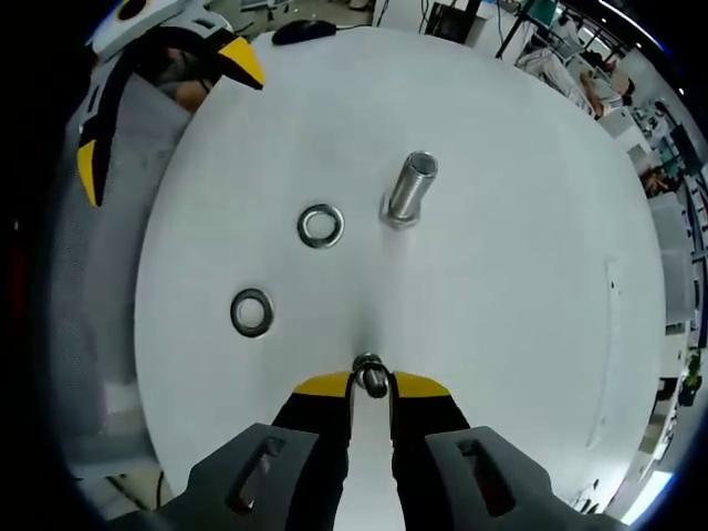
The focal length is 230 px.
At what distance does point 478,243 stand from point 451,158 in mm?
87

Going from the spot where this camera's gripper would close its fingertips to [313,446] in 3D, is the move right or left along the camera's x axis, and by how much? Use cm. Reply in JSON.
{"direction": "left", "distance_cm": 1.8}

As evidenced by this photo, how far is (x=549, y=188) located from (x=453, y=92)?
0.557 ft

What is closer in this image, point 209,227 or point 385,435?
point 385,435

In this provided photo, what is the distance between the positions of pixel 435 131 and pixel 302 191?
0.482 feet

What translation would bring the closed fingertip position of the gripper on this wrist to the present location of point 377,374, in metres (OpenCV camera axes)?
(0.005, -0.004, -0.003)

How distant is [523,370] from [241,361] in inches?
9.30

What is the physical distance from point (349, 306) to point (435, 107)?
232mm

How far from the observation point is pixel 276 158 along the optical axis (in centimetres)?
18.1

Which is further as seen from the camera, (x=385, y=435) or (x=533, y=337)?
(x=533, y=337)

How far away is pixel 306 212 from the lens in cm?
17.2

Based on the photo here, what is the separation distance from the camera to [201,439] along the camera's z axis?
5.12 inches

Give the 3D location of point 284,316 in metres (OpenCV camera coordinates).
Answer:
(-0.055, 0.033, 0.158)

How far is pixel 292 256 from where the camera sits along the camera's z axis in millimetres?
166

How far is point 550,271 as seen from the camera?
18.1 centimetres

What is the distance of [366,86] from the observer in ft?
0.684

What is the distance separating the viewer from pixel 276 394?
0.480ft

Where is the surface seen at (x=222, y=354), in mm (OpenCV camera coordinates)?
(-106, 64, 148)

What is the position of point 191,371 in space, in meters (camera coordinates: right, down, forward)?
(-0.141, 0.083, 0.143)

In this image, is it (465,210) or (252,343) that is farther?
(465,210)

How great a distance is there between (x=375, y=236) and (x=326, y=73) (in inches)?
8.96

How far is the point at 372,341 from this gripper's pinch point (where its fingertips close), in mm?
36

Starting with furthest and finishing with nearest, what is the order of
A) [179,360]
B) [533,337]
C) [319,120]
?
[319,120], [533,337], [179,360]

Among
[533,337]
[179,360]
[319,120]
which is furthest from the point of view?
[319,120]

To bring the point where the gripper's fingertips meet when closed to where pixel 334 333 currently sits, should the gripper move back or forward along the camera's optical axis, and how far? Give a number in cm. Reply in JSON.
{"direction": "forward", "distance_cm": 3.3}

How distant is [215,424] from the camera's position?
0.136 m

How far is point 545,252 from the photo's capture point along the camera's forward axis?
0.184m
